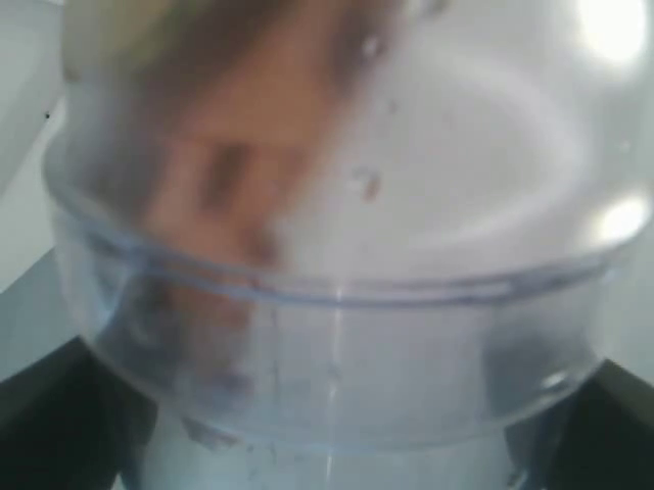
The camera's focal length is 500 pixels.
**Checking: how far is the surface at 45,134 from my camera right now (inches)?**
Close to 12.3 in.

